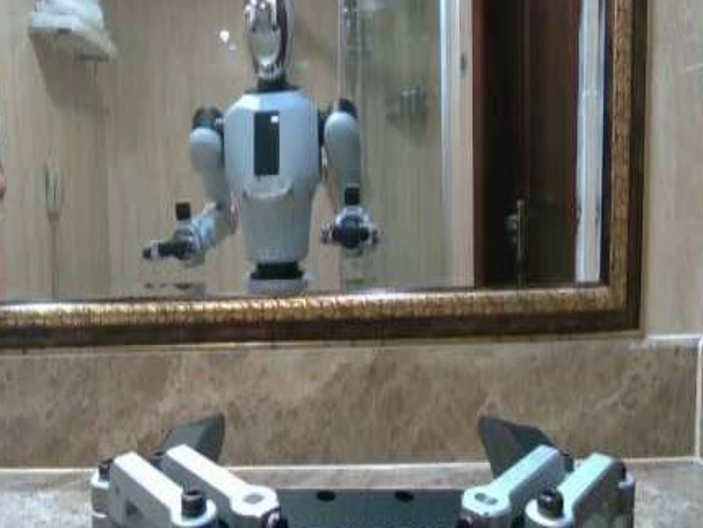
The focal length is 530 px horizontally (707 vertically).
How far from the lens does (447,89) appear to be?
2.32 meters

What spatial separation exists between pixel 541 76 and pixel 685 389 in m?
1.01

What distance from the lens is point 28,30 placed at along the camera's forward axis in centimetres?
230.0

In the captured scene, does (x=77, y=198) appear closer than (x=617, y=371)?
No

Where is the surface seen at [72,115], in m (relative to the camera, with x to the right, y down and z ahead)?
(-1.417, -0.567, 2.638)

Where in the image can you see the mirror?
(206, 100)

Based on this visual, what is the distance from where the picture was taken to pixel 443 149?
2335 mm

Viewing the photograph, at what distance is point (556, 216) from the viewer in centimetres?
150.0

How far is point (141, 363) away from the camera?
2.337ft

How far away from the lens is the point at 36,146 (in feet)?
7.53

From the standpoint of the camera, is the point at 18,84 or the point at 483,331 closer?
the point at 483,331

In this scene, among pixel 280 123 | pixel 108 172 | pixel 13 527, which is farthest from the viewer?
pixel 108 172

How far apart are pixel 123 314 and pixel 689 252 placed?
74.1 cm

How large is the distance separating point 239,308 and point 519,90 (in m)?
1.35

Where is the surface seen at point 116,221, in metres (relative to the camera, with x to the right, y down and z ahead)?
(-1.343, -0.183, 2.991)

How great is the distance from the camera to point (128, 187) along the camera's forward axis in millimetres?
2987

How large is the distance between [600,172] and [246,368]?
501 millimetres

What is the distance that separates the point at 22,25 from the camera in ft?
7.43
